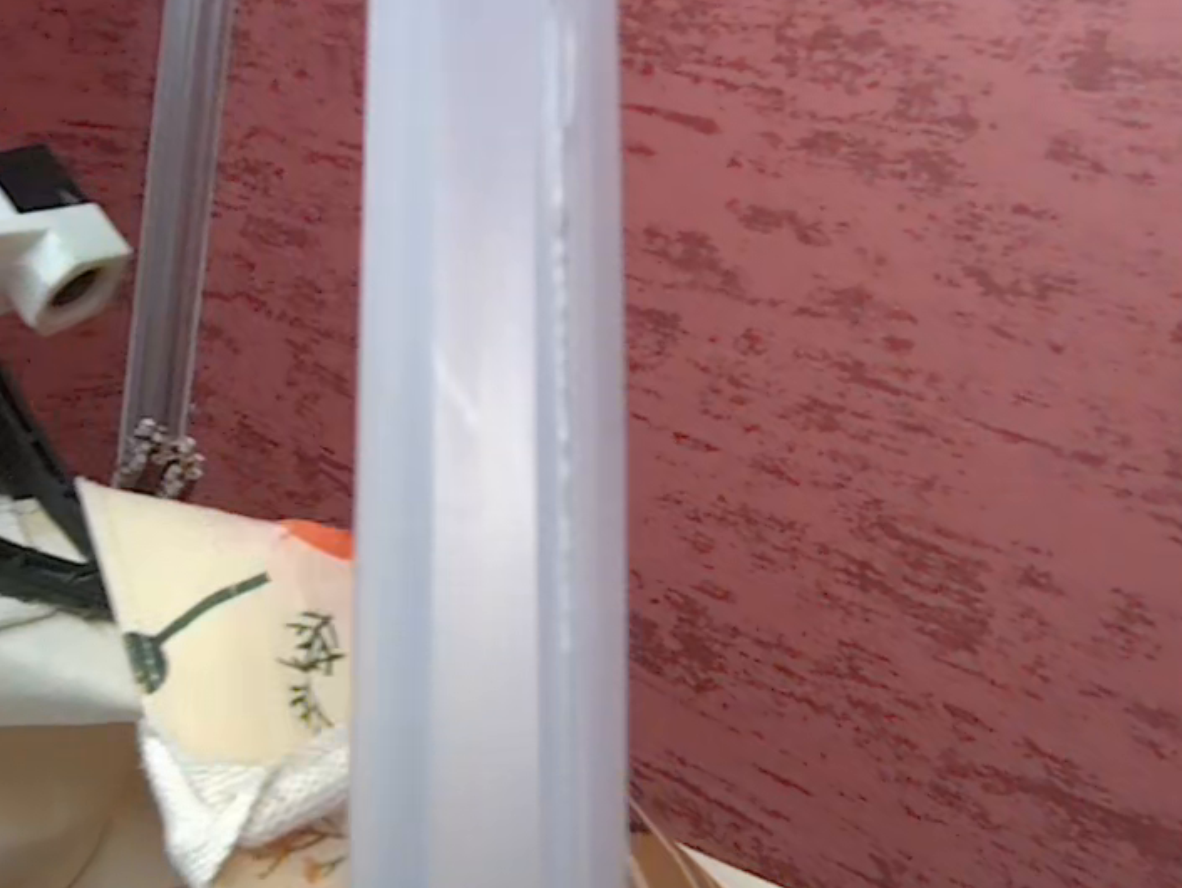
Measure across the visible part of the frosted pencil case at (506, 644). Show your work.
Real span ≈ 1.8 cm
Endpoints: (355, 644), (626, 644)
Apparent span = 626 - 355 = 271 px
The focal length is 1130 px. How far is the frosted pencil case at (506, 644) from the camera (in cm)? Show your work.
Depth = focal length · real span / apparent span = 1130 · 1.8 / 271 = 7.5 cm
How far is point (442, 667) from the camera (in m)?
0.07
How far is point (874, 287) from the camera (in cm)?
56.3
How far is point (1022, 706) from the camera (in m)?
0.55
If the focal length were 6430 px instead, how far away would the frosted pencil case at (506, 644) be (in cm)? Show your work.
Depth = focal length · real span / apparent span = 6430 · 1.8 / 271 = 42.7 cm
